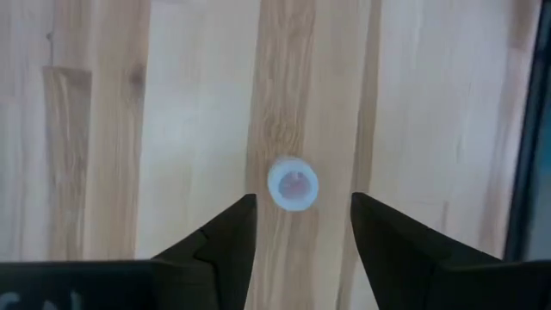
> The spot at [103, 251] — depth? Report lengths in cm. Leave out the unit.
23.7
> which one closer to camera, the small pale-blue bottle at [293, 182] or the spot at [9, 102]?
small pale-blue bottle at [293, 182]
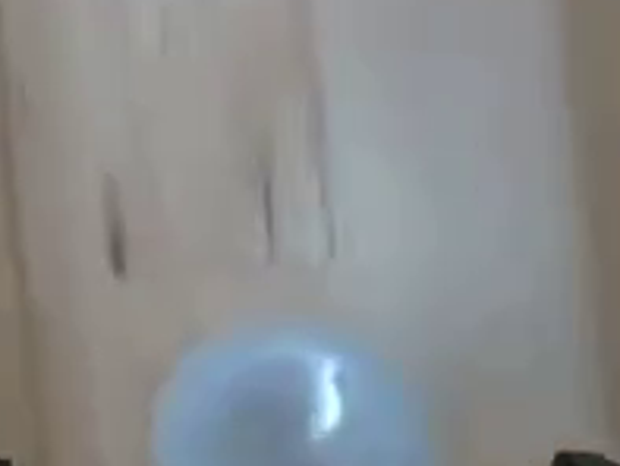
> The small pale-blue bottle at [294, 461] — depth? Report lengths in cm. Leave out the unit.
17.1
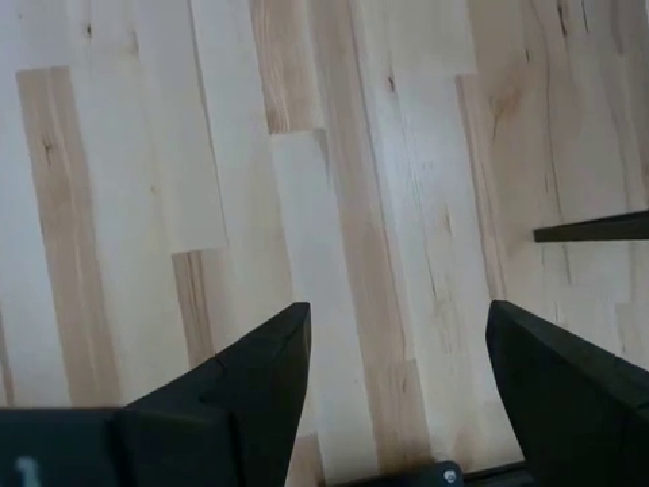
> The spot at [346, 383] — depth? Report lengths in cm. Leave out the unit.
34.4
